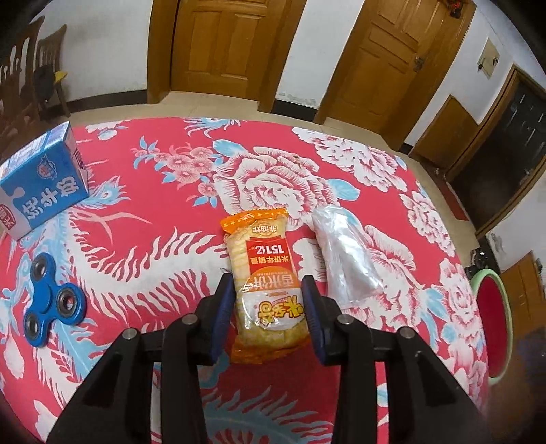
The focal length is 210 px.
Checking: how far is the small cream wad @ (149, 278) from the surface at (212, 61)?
No small cream wad in view, so I can't say.
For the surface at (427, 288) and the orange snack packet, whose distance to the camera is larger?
Farther: the surface at (427, 288)
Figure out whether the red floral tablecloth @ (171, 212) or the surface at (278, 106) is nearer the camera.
Closer: the red floral tablecloth @ (171, 212)
